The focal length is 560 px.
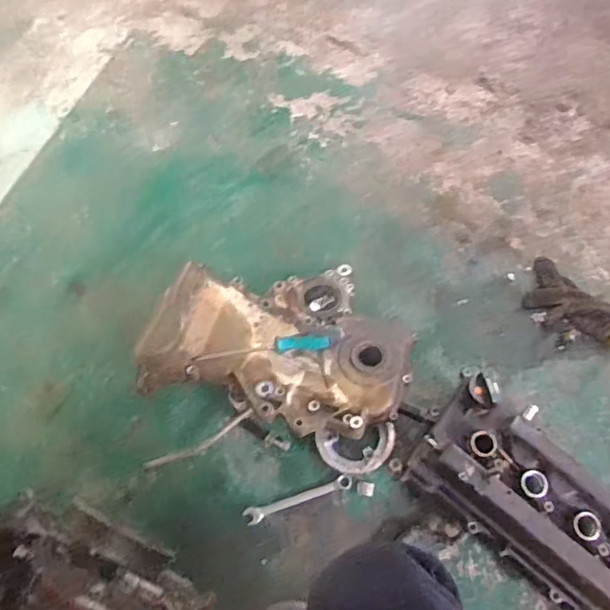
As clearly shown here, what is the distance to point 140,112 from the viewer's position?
1.185 meters

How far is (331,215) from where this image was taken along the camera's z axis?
108.6cm

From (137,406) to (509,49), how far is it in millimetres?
1111

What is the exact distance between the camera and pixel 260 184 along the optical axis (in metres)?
1.103

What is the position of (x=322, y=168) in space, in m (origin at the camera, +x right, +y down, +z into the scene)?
(0.037, -0.264, 1.118)

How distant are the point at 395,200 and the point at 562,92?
0.516 m

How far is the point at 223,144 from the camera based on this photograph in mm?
1130

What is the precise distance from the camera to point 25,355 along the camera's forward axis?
96.7 cm

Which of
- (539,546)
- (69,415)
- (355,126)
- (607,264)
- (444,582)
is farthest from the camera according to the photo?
(355,126)

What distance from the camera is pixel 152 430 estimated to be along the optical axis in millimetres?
904

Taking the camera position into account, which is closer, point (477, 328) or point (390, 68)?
point (477, 328)

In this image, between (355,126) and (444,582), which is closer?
(444,582)

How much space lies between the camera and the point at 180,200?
109.2 centimetres

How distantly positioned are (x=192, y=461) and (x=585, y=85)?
3.768 feet

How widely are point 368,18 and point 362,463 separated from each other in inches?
38.56

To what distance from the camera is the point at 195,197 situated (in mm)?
1093

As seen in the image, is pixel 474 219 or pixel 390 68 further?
pixel 390 68

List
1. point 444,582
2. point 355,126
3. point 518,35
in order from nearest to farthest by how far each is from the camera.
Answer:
point 444,582 → point 355,126 → point 518,35

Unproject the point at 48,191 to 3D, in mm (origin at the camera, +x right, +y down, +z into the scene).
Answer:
(-487, -215, 1124)

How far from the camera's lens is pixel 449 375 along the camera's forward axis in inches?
37.10

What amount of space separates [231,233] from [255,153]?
17.8 centimetres

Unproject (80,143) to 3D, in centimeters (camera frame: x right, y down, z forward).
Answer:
(-44.4, -31.9, 117.2)

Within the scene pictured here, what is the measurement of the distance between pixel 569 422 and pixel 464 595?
12.47 inches
